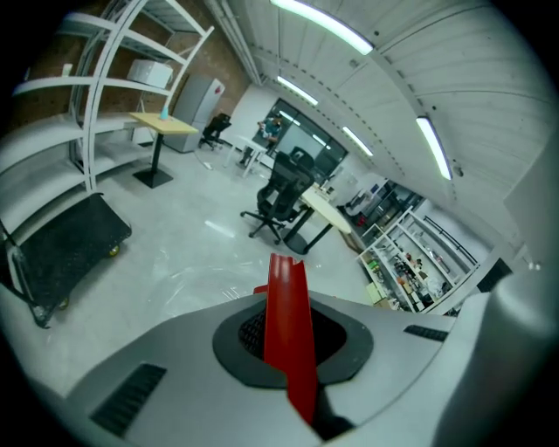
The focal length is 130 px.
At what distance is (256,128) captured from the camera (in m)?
4.41

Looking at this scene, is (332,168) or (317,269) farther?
(332,168)

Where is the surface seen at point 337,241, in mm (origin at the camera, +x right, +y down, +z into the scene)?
(1456, 447, 3534)

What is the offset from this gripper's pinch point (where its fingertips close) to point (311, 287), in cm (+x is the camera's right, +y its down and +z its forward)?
(32.4, 74.4, 147.1)

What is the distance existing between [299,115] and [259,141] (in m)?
1.90

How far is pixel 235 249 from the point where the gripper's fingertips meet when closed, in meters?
1.37

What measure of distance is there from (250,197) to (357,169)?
5330 millimetres

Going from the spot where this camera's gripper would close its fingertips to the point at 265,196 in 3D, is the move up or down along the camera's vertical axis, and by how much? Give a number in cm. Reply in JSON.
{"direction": "up", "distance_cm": 38.4}

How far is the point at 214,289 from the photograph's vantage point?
0.92 metres

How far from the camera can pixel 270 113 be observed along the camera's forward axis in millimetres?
4184

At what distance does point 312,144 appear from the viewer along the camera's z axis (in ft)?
16.38

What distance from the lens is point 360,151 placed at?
482.2cm

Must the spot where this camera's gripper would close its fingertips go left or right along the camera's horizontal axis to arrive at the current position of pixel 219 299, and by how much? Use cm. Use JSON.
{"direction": "left", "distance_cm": 51.6}

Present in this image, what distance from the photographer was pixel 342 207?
19.752ft

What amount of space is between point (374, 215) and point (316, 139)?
5101mm

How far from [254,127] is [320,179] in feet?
11.64

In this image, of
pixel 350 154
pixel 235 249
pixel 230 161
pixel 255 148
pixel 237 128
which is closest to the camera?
pixel 235 249

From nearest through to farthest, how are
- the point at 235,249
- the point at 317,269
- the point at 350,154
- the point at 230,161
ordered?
the point at 235,249, the point at 317,269, the point at 230,161, the point at 350,154

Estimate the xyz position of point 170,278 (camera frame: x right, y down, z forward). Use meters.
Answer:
(-0.844, 0.389, 0.756)

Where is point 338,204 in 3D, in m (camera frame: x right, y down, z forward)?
(2.443, -0.956, 5.806)

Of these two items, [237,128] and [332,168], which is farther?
[332,168]

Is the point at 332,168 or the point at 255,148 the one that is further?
the point at 332,168

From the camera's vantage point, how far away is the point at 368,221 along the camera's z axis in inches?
264.08

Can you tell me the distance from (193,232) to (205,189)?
0.93 metres

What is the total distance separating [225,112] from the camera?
3.47m

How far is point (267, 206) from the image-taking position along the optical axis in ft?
4.94

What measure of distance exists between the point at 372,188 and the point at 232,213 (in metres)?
6.41
